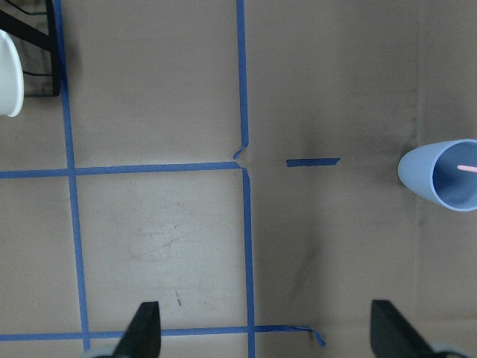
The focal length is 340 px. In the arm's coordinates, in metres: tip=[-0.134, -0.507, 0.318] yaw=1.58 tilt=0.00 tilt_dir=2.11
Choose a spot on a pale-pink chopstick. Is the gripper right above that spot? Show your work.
Pale-pink chopstick: at (466, 168)
Going straight down, the gripper lands at: (248, 197)
Error right in the image ≈ 0.264 m
Error up in the image ≈ 0.044 m
Image right, in the arm's axes = (cos(yaw), sin(yaw)) = (cos(1.58), sin(1.58)) = (-0.009, 1.000)
Image up, in the arm's axes = (-sin(yaw), cos(yaw)) = (-1.000, -0.009)
Move = error right * image right + error up * image up = 0.264 * (-0.009, 1.000) + 0.044 * (-1.000, -0.009) = (-0.046, 0.264) m
Goal = tip + move = (-0.134, -0.507) + (-0.046, 0.264) = (-0.180, -0.243) m
Distance to move = sqrt((-0.046)^2 + 0.264^2) = 0.268 m
Lined up (within 0.02 m)? 0.268 >= 0.02, so no
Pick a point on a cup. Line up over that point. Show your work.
Cup: at (428, 171)
Going straight down, the gripper lands at: (248, 197)
Error right in the image ≈ 0.197 m
Error up in the image ≈ 0.043 m
Image right, in the arm's axes = (cos(yaw), sin(yaw)) = (cos(1.58), sin(1.58)) = (-0.009, 1.000)
Image up, in the arm's axes = (-sin(yaw), cos(yaw)) = (-1.000, -0.009)
Move = error right * image right + error up * image up = 0.197 * (-0.009, 1.000) + 0.043 * (-1.000, -0.009) = (-0.045, 0.197) m
Goal = tip + move = (-0.134, -0.507) + (-0.045, 0.197) = (-0.179, -0.310) m
Distance to move = sqrt((-0.045)^2 + 0.197^2) = 0.202 m
Already lined up (within 0.02 m)? 0.202 >= 0.02, so no
